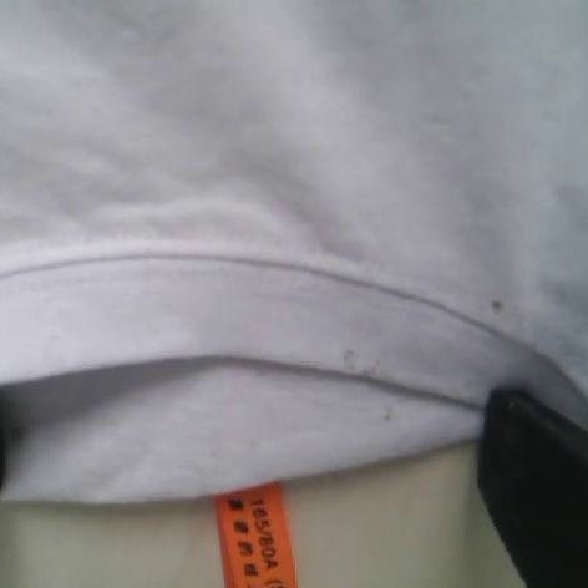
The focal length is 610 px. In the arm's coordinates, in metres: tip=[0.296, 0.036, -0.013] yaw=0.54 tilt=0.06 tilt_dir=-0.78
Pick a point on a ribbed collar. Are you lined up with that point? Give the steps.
Ribbed collar: pixel (218, 313)
Going straight down, the gripper lands at: (247, 434)
Offset right in the picture ~ -0.006 m
Offset up in the picture ~ 0.031 m
Picture right, in the arm's axes = (cos(yaw), sin(yaw)) = (cos(0.54), sin(0.54)) = (0.858, 0.514)
Picture up, in the arm's axes = (-sin(yaw), cos(yaw)) = (-0.514, 0.858)
Move = offset right * picture right + offset up * picture up = -0.006 * (0.858, 0.514) + 0.031 * (-0.514, 0.858) = (-0.021, 0.024) m
Goal = tip + move = (0.296, 0.036) + (-0.021, 0.024) = (0.275, 0.060) m
Length of the move = sqrt((-0.021)**2 + 0.024**2) = 0.032 m
Lined up (within 0.02 m)? 0.032 >= 0.02, so no
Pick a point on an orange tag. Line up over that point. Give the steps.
Orange tag: pixel (257, 548)
Going straight down, the gripper lands at: (247, 434)
Offset right in the picture ~ 0.001 m
Offset up in the picture ~ -0.019 m
Picture right, in the arm's axes = (cos(yaw), sin(yaw)) = (cos(0.54), sin(0.54)) = (0.858, 0.514)
Picture up, in the arm's axes = (-sin(yaw), cos(yaw)) = (-0.514, 0.858)
Move = offset right * picture right + offset up * picture up = 0.001 * (0.858, 0.514) + (-0.019) * (-0.514, 0.858) = (0.011, -0.016) m
Goal = tip + move = (0.296, 0.036) + (0.011, -0.016) = (0.307, 0.020) m
Length of the move = sqrt(0.011**2 + (-0.016)**2) = 0.019 m
Lined up before moving (within 0.02 m)? 0.019 < 0.02, so yes
